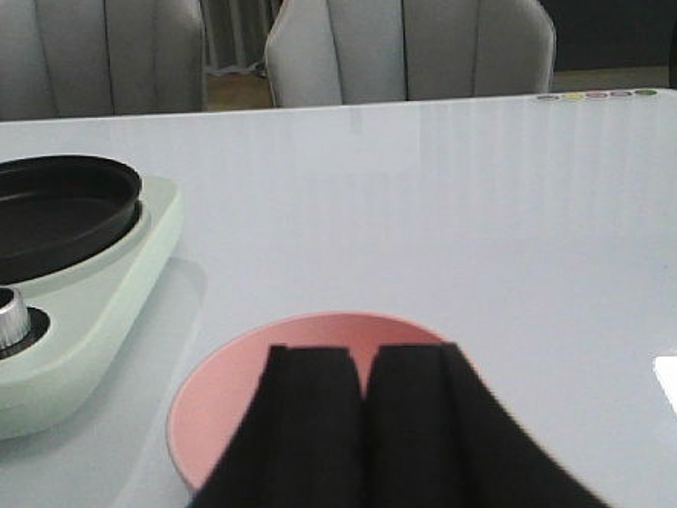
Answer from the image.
[request] Estimate the distance from the camera to the point at column 126, row 57.
[reply] around 160 cm
[request] What is the depth value of the pink bowl at column 234, row 401?
[reply] around 36 cm
[request] Quick one: depth of the point at column 474, row 95?
[reply] around 131 cm
[request] Not the pixel distance, the real one: how far is the point at column 119, row 112 from the pink bowl at column 234, row 401?
[reply] around 143 cm
[request] Give me the depth of the point at column 664, row 187.
[reply] around 65 cm
